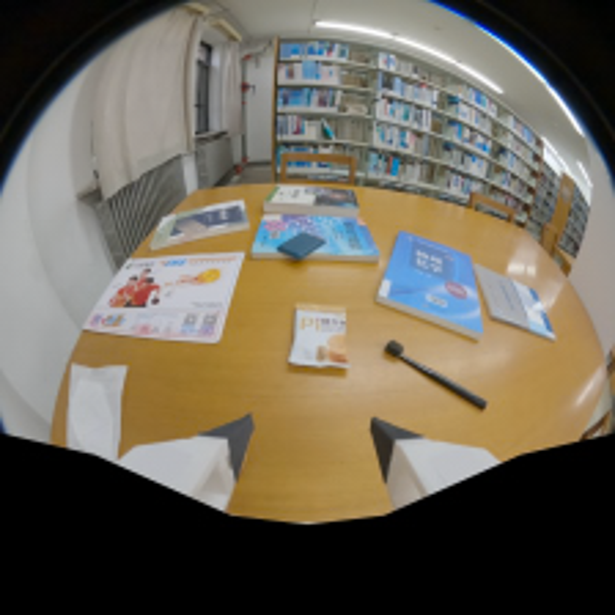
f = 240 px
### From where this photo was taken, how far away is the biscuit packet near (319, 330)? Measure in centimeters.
32.7cm

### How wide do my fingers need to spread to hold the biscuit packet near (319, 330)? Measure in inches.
2.6in

